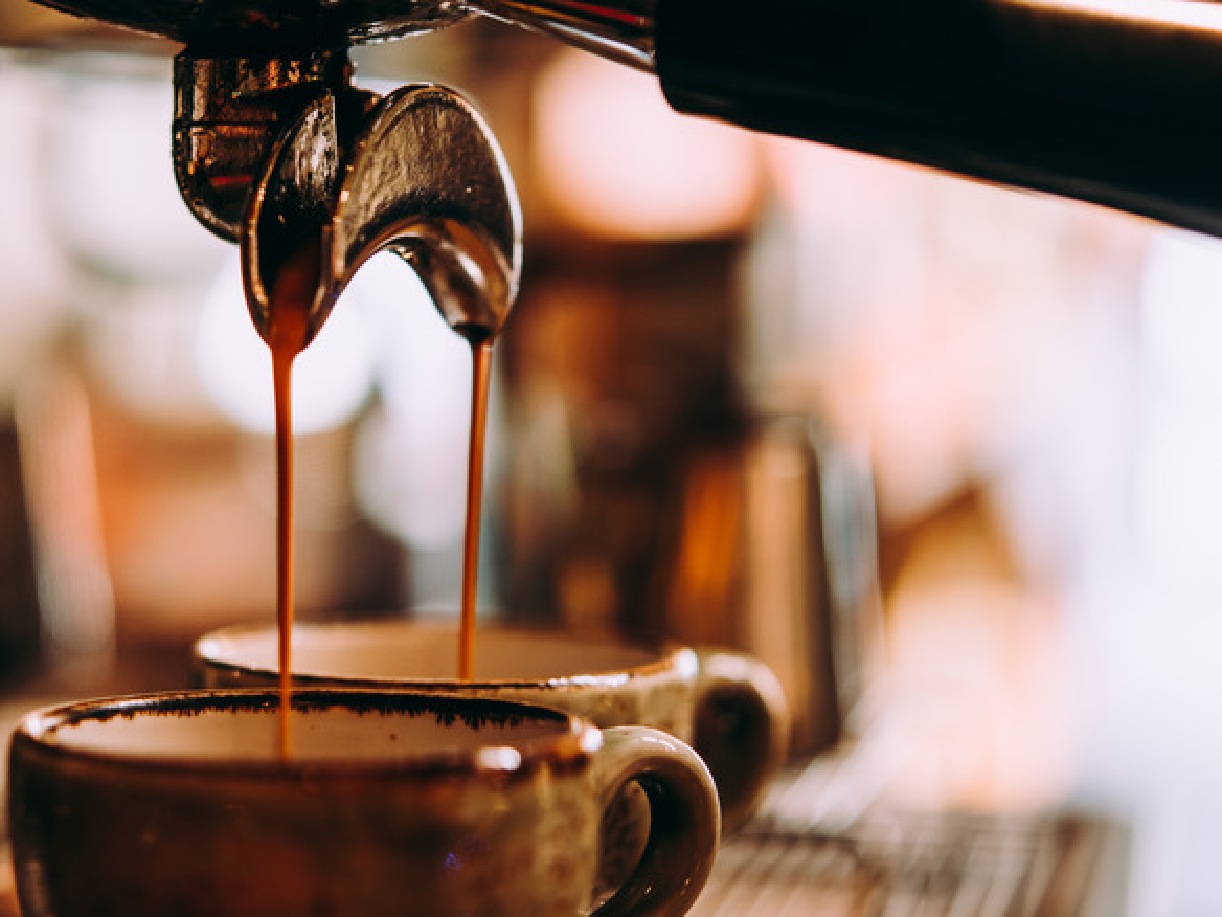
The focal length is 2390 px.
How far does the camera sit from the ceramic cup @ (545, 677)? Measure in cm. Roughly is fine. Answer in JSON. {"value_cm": 40}
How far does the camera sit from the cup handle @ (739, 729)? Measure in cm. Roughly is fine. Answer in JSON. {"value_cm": 40}
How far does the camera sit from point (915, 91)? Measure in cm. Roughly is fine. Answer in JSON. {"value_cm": 31}
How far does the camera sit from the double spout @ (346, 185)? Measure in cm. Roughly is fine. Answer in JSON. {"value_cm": 32}
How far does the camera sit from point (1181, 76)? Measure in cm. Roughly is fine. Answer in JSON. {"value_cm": 30}
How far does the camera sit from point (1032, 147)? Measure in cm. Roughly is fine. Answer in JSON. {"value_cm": 31}
